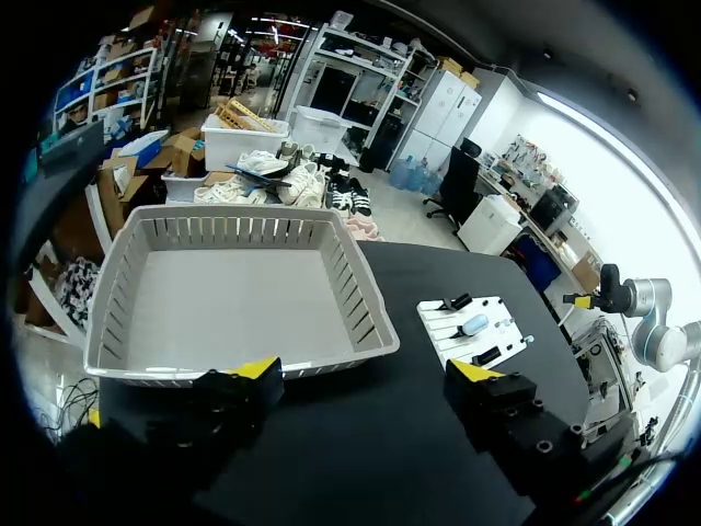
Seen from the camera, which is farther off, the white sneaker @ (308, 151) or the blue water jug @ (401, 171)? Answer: blue water jug
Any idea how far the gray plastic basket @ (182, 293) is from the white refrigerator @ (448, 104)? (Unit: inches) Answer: 144.8
